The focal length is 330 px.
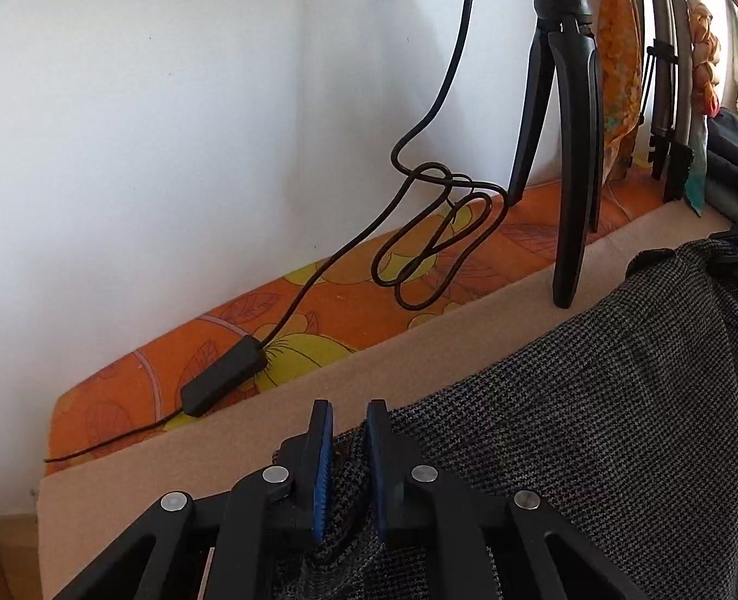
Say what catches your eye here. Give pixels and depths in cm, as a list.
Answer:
- grey houndstooth pants (600, 431): 10.4 cm
- orange patterned cover (345, 311): 21.1 cm

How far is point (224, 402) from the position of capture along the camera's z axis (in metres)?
0.182

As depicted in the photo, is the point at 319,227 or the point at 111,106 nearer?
the point at 111,106

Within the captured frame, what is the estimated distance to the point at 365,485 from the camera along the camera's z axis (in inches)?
4.23

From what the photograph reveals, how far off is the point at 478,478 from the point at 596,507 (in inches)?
2.09

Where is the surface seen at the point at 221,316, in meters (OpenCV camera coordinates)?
(-0.112, 0.011, 0.237)

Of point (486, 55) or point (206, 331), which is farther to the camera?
point (206, 331)

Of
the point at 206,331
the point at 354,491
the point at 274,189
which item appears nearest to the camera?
the point at 354,491

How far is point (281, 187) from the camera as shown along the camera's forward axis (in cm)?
20.0

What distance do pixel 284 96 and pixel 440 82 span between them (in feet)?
0.329

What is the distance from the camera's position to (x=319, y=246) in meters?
0.241

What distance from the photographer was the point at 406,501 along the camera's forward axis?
0.068 m

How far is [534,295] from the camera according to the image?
0.184m

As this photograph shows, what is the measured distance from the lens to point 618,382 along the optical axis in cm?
11.3

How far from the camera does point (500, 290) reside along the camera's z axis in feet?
0.628

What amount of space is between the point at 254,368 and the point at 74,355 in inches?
7.90

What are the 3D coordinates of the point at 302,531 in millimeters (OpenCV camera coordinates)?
(-14, 51, 60)

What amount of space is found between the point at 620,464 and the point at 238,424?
0.633ft
